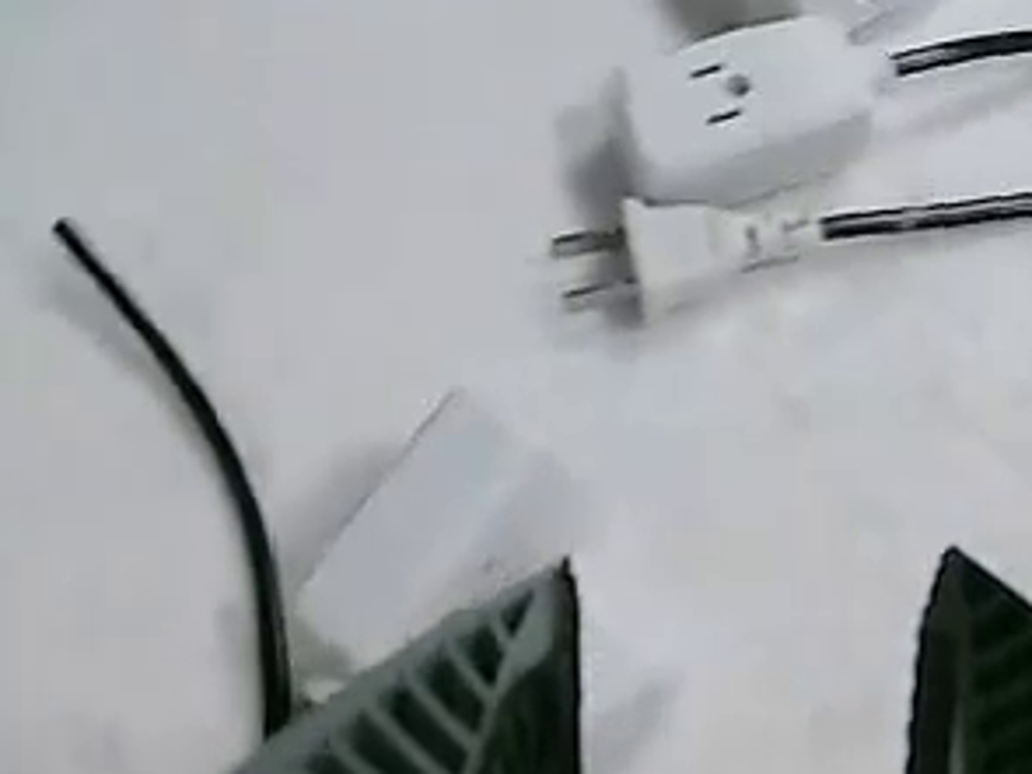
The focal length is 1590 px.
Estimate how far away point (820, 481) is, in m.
0.262
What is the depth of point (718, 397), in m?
0.268
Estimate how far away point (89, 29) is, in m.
0.299
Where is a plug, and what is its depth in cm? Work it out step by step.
Pixel: (760, 110)
Endpoints: (621, 146), (885, 79)
Apparent span = √((885 - 621)² + (146 - 79)²) = 272 px
Physical span ≈ 5.2 cm
Depth = focal length × physical span / apparent span = 1590 × 5.2 / 272 = 30.4 cm
